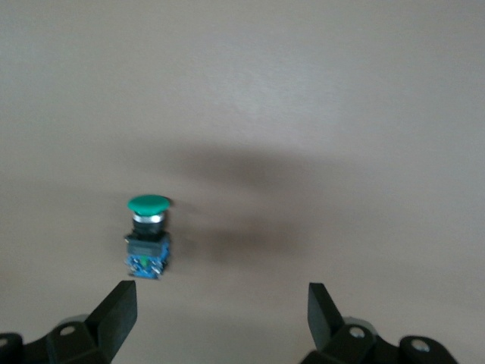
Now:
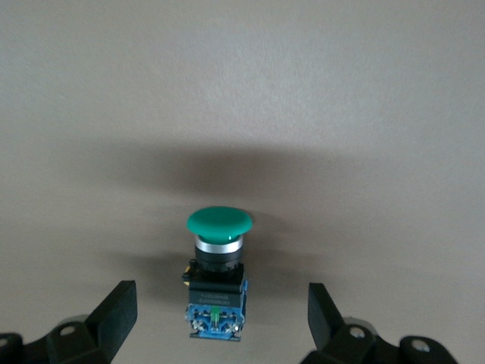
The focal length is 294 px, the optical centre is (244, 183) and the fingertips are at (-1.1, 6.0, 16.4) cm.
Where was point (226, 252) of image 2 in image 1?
[151, 223]
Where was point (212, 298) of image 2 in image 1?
[141, 251]
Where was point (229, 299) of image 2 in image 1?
[152, 252]
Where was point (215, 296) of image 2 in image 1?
[143, 249]
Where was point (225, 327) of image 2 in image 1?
[151, 271]
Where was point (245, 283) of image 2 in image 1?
[167, 243]
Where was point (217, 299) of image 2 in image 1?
[144, 251]
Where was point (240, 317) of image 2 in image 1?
[159, 264]
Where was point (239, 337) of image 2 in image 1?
[160, 278]
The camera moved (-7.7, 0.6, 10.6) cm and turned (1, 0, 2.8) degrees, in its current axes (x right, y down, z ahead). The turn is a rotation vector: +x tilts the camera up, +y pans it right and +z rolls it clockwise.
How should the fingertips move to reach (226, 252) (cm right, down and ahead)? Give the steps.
Match in image 1: (151, 223)
Lens distortion: small
With the camera's turn undone = (151, 223) rotated by (-1, 0, -2.8) degrees = (153, 233)
Shift in x = 153 - 226 = -73 px
Pixels from centre = 153 - 244 = -91 px
Depth = (focal length · move right - pixels from centre · move ahead) / shift = (294 · (-7.7) - (-91) · 10.6) / (-73) = (-2263.8 - (-964.6)) / (-73) = -1299.2 / (-73) = 17.8 cm
Right of the camera = (x - centre x) · depth / focal length = (226 - 244) · 17.8 / 294 = -1.1 cm
Down from the camera = (y - centre y) · depth / focal length = (252 - 183) · 17.8 / 294 = 4.2 cm
From the fingertips = (right, down, depth) - fingertips = (-1.1, 4.2, 17.8) - (-1.1, 6.0, 16.4) = (0.0, -1.8, 1.4) cm
Between the fingers? no
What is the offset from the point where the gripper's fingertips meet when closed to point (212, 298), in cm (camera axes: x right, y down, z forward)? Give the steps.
Match in image 1: (141, 251)
Lens distortion: small
With the camera's turn undone = (141, 251) rotated by (-1, 0, -2.8) degrees = (144, 261)
Shift in x = 144 - 212 = -68 px
Pixels from centre = 144 - 244 = -100 px
Depth = (focal length · move right - pixels from centre · move ahead) / shift = (294 · (-7.7) - (-100) · 10.6) / (-68) = (-2263.8 - (-1060)) / (-68) = -1203.8 / (-68) = 17.7 cm
Right of the camera = (x - centre x) · depth / focal length = (212 - 244) · 17.7 / 294 = -1.9 cm
Down from the camera = (y - centre y) · depth / focal length = (298 - 183) · 17.7 / 294 = 6.9 cm
From the fingertips = (right, down, depth) - fingertips = (-1.9, 6.9, 17.7) - (-1.1, 6.0, 16.4) = (-0.8, 0.9, 1.3) cm
Between the fingers? maybe
